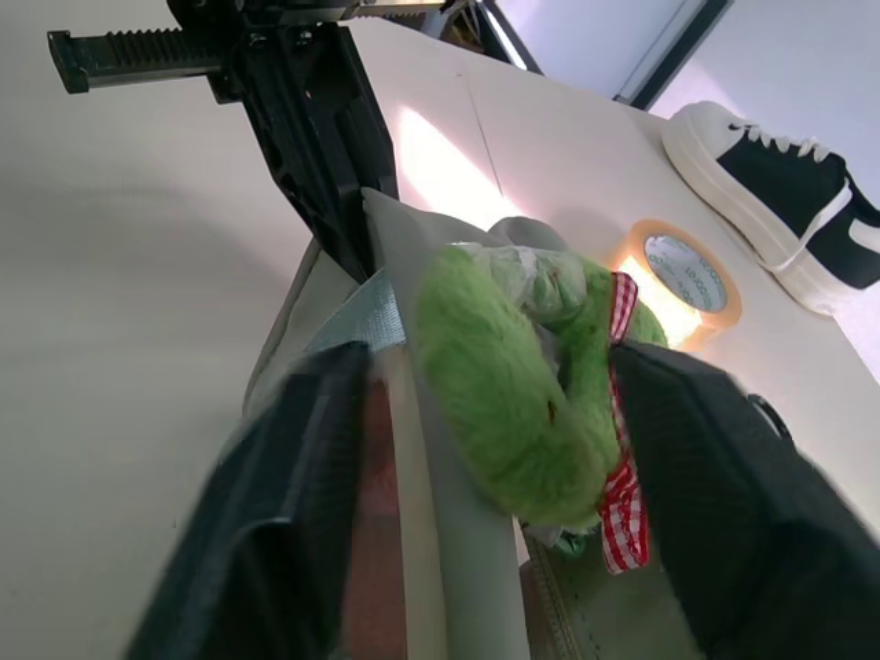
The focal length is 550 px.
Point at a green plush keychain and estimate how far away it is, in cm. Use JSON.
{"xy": [527, 404], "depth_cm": 8.3}
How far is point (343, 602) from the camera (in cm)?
7.9
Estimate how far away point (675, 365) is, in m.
0.083
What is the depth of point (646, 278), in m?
0.379
